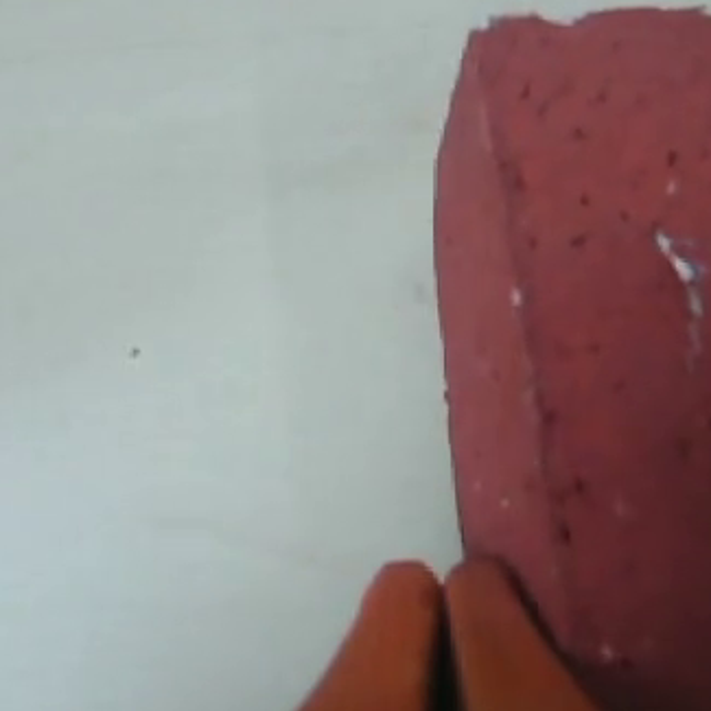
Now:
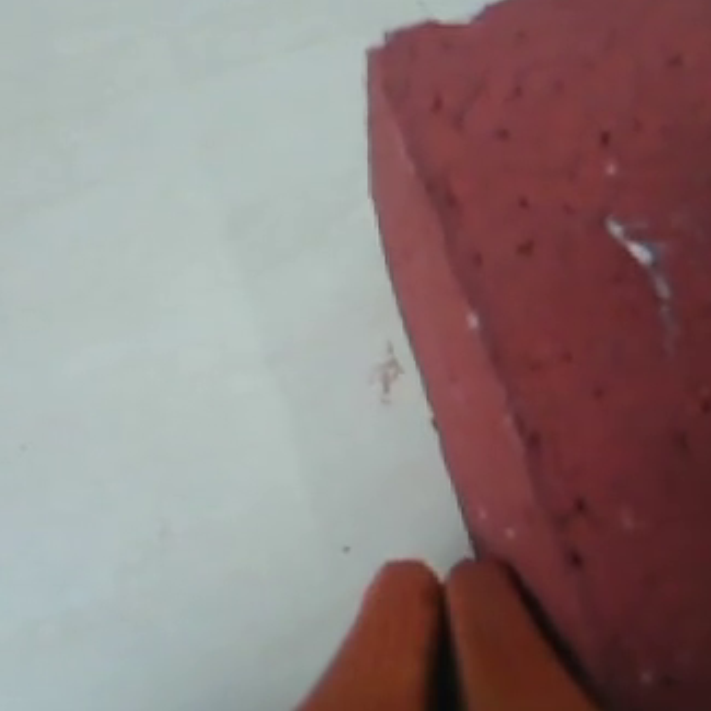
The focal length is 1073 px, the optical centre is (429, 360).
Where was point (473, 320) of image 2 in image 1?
moved
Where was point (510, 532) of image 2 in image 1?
moved
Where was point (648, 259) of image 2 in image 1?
moved
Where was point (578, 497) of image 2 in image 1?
moved
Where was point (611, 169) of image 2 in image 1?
moved
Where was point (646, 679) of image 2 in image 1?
moved
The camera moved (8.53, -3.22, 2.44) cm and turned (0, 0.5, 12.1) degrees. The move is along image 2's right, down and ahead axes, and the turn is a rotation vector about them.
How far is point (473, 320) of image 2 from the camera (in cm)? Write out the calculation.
Match in image 1: it moved, so can't triangulate
Depth by eye ≈ 10.5 cm
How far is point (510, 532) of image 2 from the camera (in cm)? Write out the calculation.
Match in image 1: it moved, so can't triangulate
Depth by eye ≈ 11.5 cm
